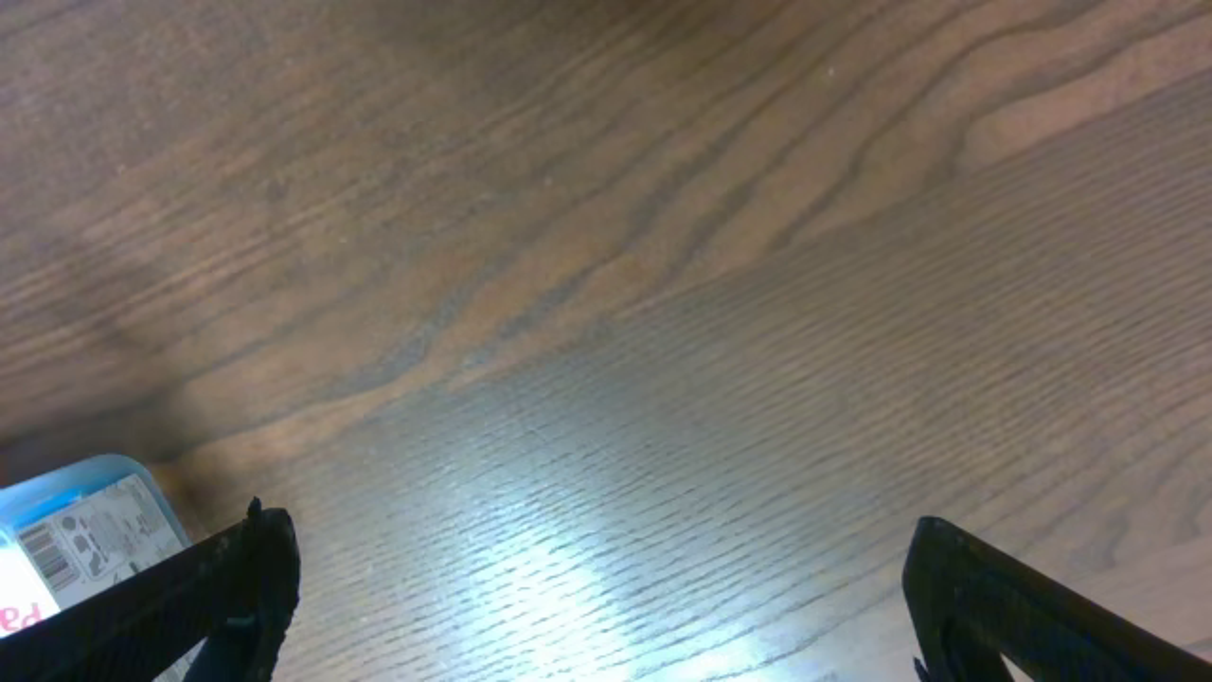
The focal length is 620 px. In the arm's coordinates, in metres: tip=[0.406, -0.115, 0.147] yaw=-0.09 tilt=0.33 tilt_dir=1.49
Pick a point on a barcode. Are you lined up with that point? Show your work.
Barcode: at (52, 565)
Where the gripper would land: (604, 385)
Gap right in the picture ~ -0.187 m
Gap up in the picture ~ -0.054 m
Picture right, in the arm's axes = (cos(yaw), sin(yaw)) = (cos(-0.09), sin(-0.09)) = (0.996, -0.090)
Picture up, in the arm's axes = (-sin(yaw), cos(yaw)) = (0.090, 0.996)
Move = gap right * picture right + gap up * picture up = -0.187 * (0.996, -0.090) + (-0.054) * (0.090, 0.996) = (-0.191, -0.037) m
Target = tip + move = (0.406, -0.115) + (-0.191, -0.037) = (0.215, -0.152) m
Length of the move = sqrt((-0.191)**2 + (-0.037)**2) = 0.195 m
Lined up (within 0.02 m)? 0.195 >= 0.02, so no
